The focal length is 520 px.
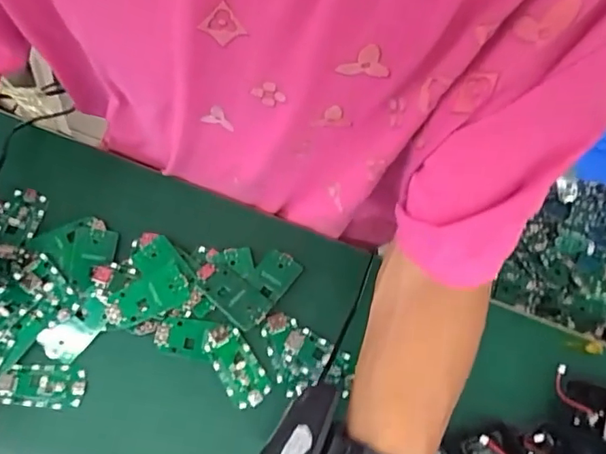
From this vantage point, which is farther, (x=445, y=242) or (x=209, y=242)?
(x=209, y=242)

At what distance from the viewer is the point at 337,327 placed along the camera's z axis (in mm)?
413

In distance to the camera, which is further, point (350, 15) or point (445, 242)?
point (445, 242)

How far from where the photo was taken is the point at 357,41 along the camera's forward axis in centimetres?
25.1

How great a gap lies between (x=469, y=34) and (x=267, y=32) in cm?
9.5

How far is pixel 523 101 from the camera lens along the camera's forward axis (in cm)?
24.4

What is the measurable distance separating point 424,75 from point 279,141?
4.41 inches

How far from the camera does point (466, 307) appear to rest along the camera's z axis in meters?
0.32

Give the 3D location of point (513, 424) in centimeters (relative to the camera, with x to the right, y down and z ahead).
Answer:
(15.7, 14.8, 39.1)

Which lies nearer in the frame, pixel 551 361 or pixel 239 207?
pixel 551 361

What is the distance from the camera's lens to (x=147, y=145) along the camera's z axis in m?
0.43

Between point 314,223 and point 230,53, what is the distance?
0.650 ft

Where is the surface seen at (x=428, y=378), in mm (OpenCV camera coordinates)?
(74, 90, 308)

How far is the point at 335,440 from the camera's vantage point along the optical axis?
12.14 inches

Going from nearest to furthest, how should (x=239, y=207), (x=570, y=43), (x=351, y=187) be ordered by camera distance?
(x=570, y=43) < (x=351, y=187) < (x=239, y=207)

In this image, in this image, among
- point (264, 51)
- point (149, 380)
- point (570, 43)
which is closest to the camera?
point (570, 43)

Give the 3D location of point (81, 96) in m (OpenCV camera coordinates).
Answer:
(-0.186, -0.109, 0.431)

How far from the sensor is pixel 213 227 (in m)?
0.45

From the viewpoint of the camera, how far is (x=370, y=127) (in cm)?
32.0

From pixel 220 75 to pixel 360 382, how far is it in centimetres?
20.4

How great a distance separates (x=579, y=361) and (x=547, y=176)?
217 millimetres

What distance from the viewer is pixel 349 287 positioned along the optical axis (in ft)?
1.42

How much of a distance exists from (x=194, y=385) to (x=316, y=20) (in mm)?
299
